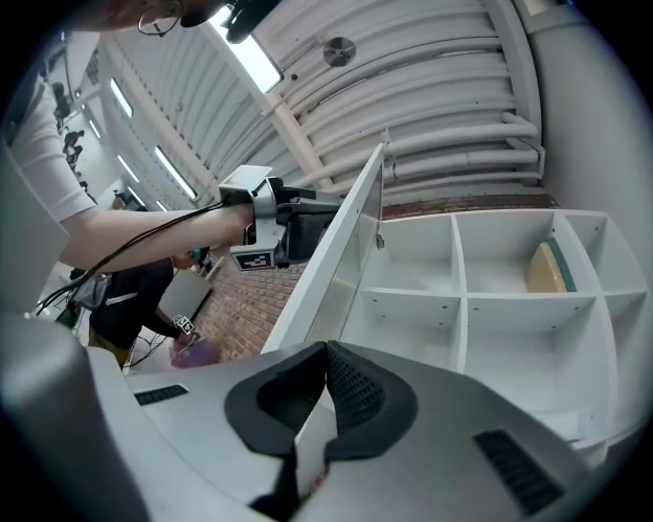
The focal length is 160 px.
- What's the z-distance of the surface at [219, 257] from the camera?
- 3.1 m from the camera.
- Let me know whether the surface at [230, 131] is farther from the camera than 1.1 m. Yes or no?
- yes
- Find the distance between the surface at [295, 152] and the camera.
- 1.5 m, roughly.
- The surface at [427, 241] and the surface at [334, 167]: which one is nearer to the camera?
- The surface at [427, 241] is nearer the lens.
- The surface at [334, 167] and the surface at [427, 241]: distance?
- Somewhere around 1.1 m.
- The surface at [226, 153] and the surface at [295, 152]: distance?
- Best guess: 1.5 m.
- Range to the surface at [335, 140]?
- Close to 1.4 m.
